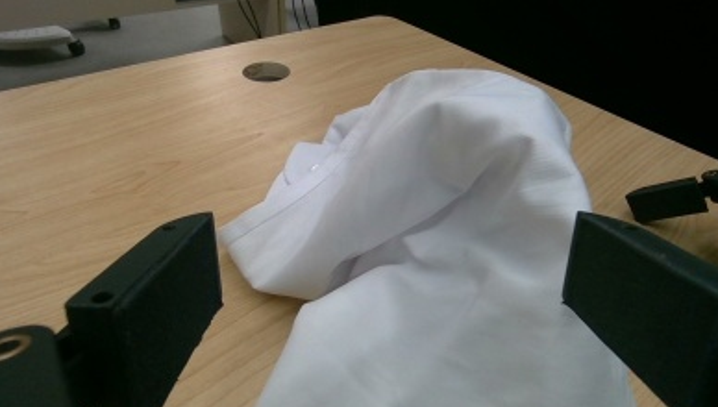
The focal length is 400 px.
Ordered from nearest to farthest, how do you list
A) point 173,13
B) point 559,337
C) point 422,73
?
point 559,337 < point 422,73 < point 173,13

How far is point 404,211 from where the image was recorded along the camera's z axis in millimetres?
175

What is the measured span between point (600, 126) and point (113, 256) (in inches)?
16.81

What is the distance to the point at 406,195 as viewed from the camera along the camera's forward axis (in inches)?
6.73

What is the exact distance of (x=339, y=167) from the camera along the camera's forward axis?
0.788 ft

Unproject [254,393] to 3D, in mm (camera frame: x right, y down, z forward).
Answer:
(-48, 87, 181)

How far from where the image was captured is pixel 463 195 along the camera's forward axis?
0.540ft

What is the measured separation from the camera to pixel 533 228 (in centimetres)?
12.4

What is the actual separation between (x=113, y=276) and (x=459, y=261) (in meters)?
0.125

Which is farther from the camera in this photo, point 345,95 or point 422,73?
point 345,95

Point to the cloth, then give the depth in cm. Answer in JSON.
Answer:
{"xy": [437, 263], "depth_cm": 17.1}

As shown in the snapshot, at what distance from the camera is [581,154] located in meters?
0.355

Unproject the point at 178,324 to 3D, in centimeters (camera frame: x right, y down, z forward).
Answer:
(-3.5, 2.3, 7.6)

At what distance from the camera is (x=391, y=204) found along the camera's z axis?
17.2cm

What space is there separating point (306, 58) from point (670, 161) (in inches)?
14.71

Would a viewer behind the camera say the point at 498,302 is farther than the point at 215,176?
No

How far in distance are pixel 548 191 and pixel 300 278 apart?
0.123 metres

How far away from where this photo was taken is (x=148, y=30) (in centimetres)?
197.0
